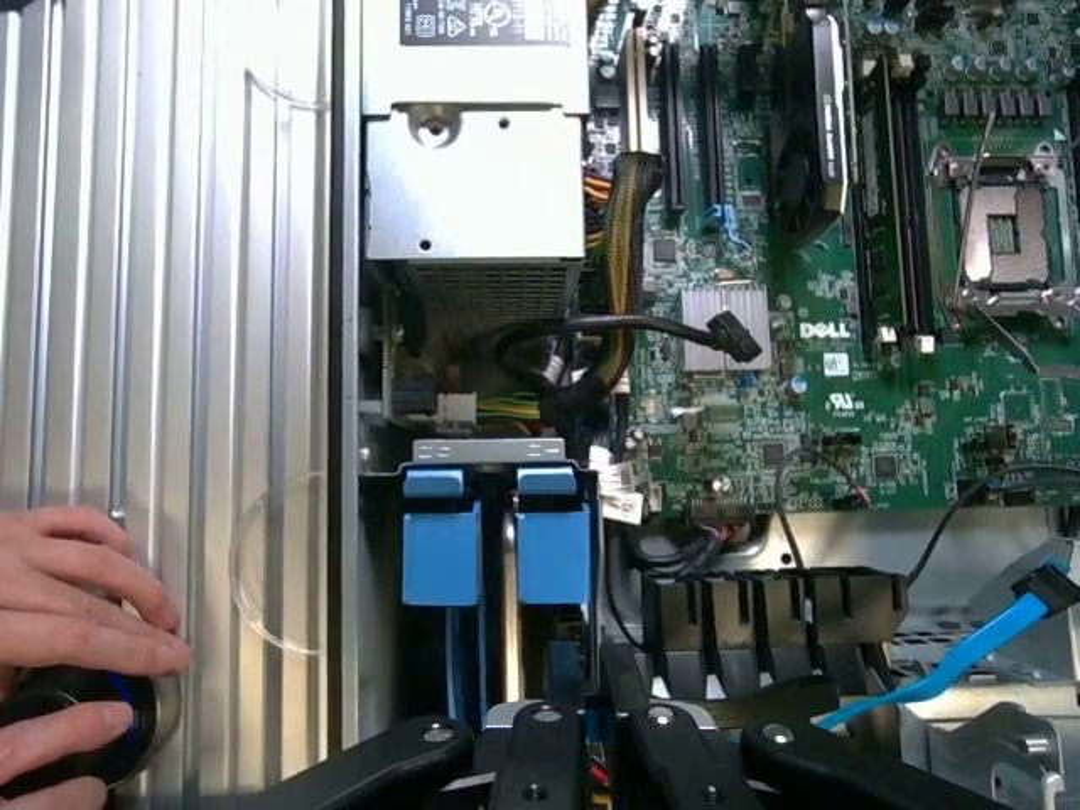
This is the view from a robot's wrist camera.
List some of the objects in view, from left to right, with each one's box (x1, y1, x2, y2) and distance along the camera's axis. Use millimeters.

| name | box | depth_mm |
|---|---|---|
| black power cable | [494, 314, 761, 390] | 280 |
| black power cable | [623, 521, 712, 572] | 333 |
| green motherboard | [628, 0, 1080, 515] | 333 |
| black power cable | [673, 525, 729, 579] | 323 |
| silver heat sink | [680, 284, 773, 373] | 334 |
| black power cable | [906, 464, 1080, 587] | 347 |
| metal CPU socket | [958, 186, 1050, 290] | 357 |

